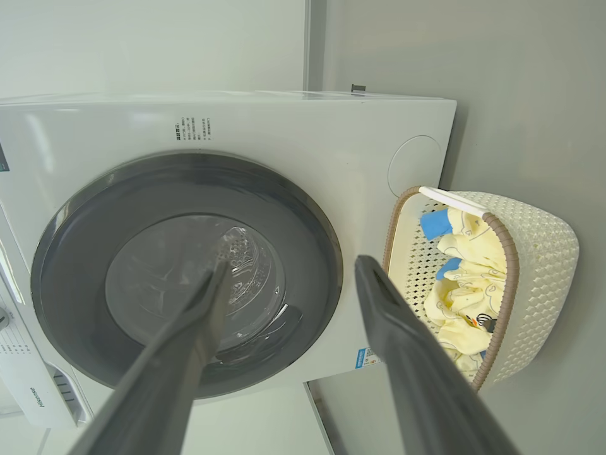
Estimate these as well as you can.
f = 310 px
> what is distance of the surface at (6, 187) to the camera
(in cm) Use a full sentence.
The distance from the camera to the surface at (6, 187) comes out to 36.6 centimeters.
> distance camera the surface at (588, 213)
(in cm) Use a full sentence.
The distance between the lens and the surface at (588, 213) is 37.3 centimeters.
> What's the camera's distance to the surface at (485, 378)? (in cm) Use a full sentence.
From the viewpoint of this photo, the surface at (485, 378) is 38.9 centimeters away.
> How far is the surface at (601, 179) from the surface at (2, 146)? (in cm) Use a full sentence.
A string stretched from the surface at (601, 179) to the surface at (2, 146) would measure 69.5 centimeters.
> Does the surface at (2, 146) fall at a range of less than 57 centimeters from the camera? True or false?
True
